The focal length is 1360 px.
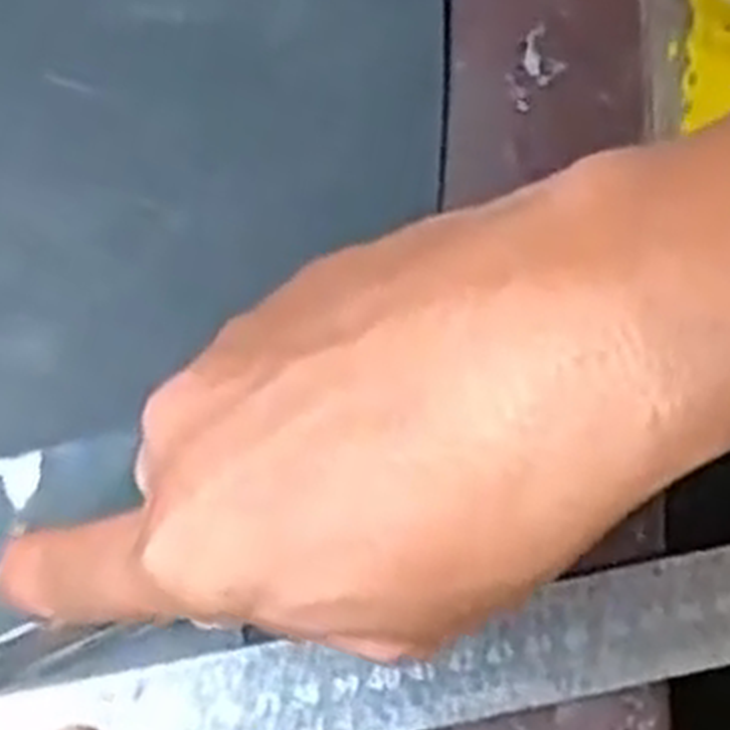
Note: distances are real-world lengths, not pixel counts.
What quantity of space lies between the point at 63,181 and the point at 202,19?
0.06 m

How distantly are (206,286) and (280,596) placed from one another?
14.0 cm

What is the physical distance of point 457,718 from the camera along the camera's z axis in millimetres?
349

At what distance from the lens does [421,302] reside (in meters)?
0.24

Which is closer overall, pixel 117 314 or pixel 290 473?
pixel 290 473

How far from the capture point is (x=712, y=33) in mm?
1237

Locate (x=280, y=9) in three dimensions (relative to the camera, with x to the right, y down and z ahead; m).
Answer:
(-0.025, -0.106, 0.398)

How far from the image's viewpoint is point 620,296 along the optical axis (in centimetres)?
22.6

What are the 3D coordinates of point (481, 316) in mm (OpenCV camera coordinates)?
(20, -8, 234)

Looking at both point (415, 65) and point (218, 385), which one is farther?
point (415, 65)

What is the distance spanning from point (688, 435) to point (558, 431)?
22 mm

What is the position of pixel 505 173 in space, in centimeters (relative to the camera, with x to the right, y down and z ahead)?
(4.0, -5.5, 38.5)

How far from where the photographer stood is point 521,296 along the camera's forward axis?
232 millimetres

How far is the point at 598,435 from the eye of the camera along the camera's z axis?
22.8cm

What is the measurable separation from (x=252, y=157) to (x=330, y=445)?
0.531 feet

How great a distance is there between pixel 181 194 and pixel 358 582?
171mm

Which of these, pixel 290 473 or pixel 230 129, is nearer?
pixel 290 473

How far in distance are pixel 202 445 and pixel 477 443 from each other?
57 mm

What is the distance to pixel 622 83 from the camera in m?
0.39

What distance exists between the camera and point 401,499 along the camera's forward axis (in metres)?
0.24

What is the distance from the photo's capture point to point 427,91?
1.271 feet
